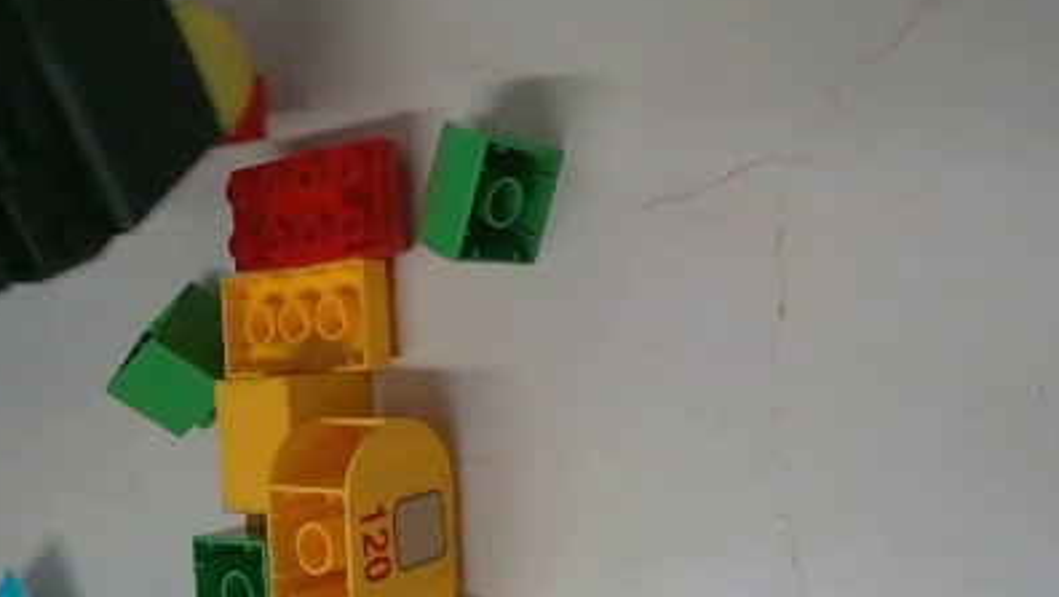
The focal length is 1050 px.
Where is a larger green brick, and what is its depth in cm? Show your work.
Position in the image: (169, 373)
Edges: (148, 420), (218, 315)
Span in pixels = sqrt((218 - 148)**2 + (420 - 315)**2) = 126 px
Real span ~ 3.9 cm
Depth = focal length * real span / span in pixels = 1050 * 3.9 / 126 = 32.5 cm
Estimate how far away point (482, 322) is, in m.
0.29
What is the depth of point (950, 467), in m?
0.22
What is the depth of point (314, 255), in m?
0.30
